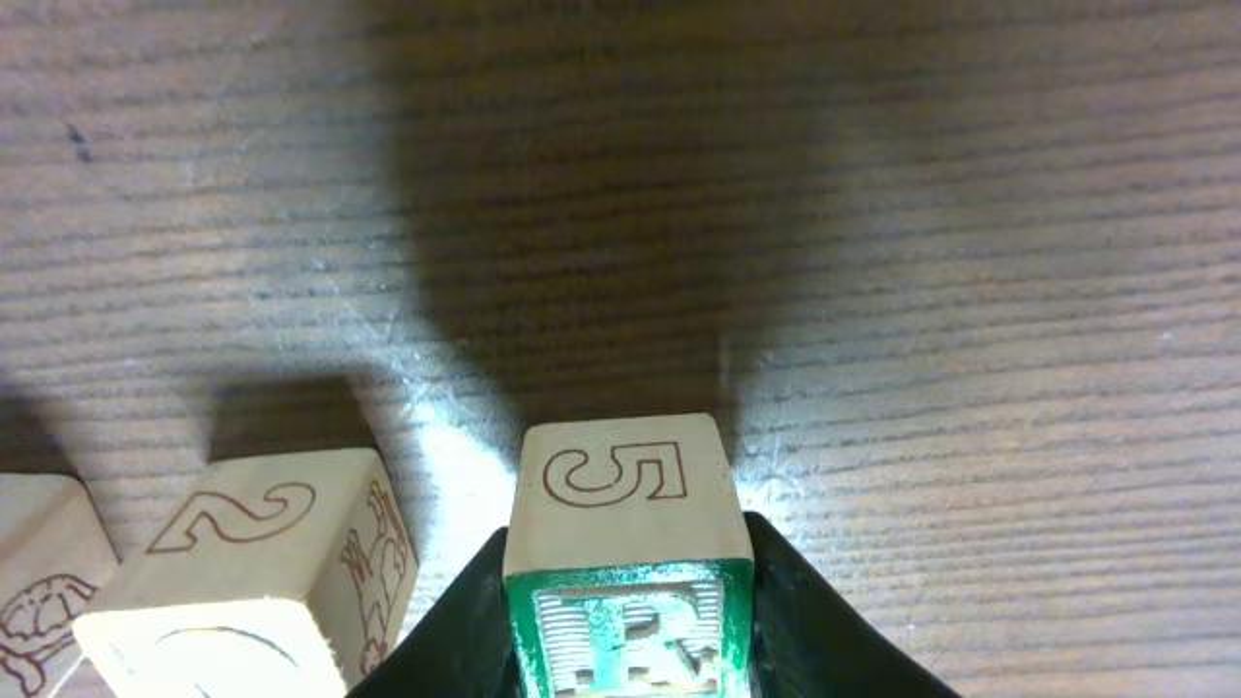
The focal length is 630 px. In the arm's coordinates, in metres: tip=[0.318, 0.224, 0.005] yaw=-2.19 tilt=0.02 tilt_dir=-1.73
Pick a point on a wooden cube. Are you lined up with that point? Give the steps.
Wooden cube: pixel (627, 553)
Spot straight below the gripper: (612, 576)
Offset right in the image ≈ 0.001 m
Offset up in the image ≈ 0.016 m
Image right, in the arm's axes = (cos(yaw), sin(yaw)) = (cos(-2.19), sin(-2.19)) = (-0.580, -0.814)
Image up, in the arm's axes = (-sin(yaw), cos(yaw)) = (0.814, -0.580)
Move = offset right × image right + offset up × image up = 0.001 × (-0.580, -0.814) + 0.016 × (0.814, -0.580) = (0.012, -0.010) m
Goal = tip + move = (0.318, 0.224) + (0.012, -0.010) = (0.330, 0.214) m
Length of the move = √(0.012² + (-0.010)²) = 0.016 m
Lined up (within 0.02 m)? 0.016 < 0.02, so yes
